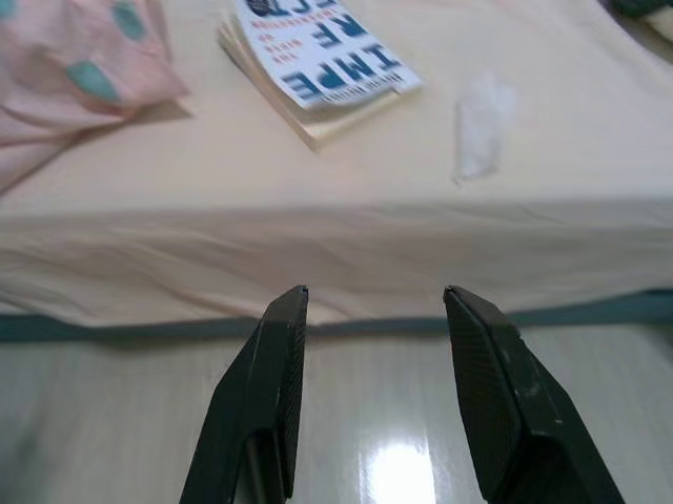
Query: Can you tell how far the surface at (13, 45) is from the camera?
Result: I'd say 32.3 centimetres.
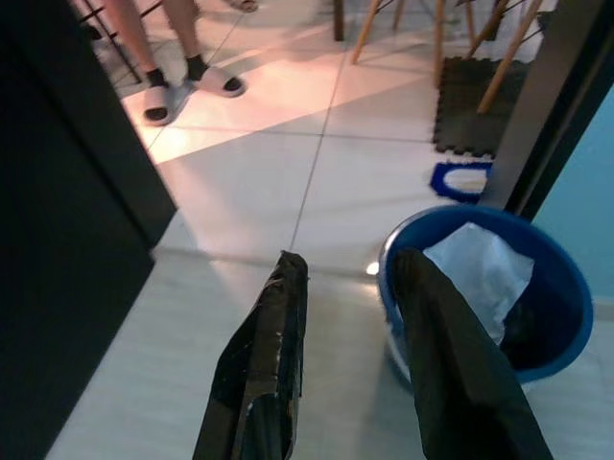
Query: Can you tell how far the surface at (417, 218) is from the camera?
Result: I'd say 61.6 centimetres.
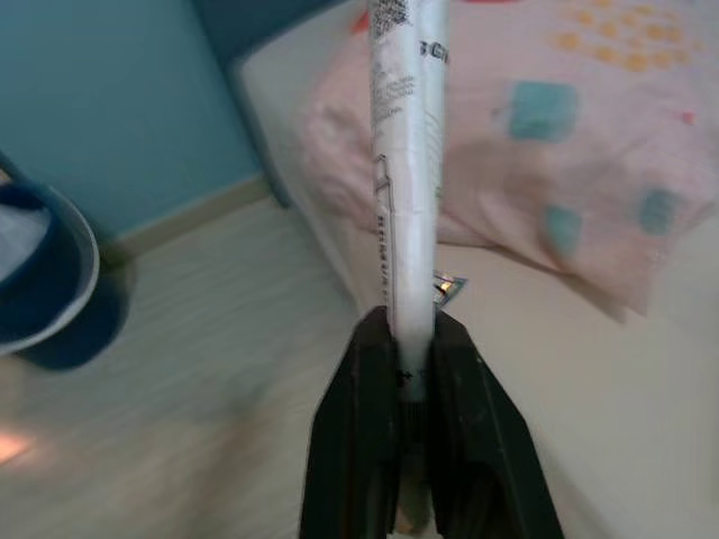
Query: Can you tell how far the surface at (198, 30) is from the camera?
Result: I'd say 82.6 centimetres.
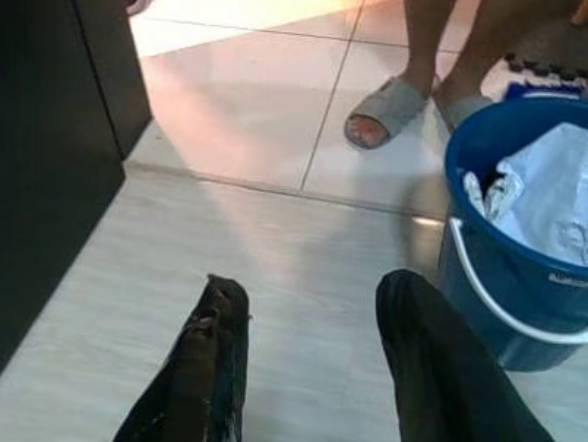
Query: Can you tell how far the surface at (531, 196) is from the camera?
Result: I'd say 79.7 centimetres.
